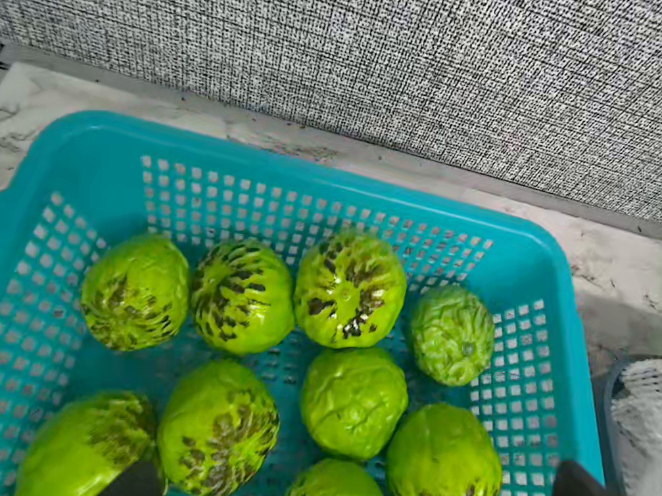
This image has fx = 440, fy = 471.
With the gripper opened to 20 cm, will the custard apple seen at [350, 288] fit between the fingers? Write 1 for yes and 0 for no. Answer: 1
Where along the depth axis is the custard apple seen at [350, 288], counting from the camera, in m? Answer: Roughly 0.277 m from the viewpoint.
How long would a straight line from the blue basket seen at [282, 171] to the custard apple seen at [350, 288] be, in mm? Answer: Somewhere around 84 mm.
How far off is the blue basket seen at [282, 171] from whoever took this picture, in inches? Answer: Looks like 11.3 in.
